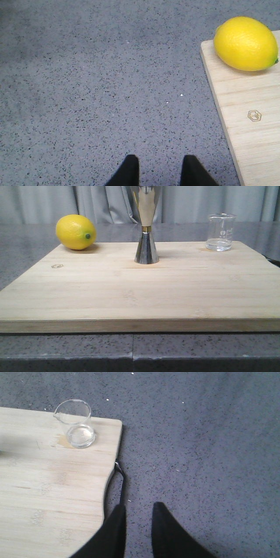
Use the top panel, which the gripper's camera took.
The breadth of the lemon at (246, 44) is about 8 centimetres.
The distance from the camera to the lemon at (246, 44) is 31 centimetres.
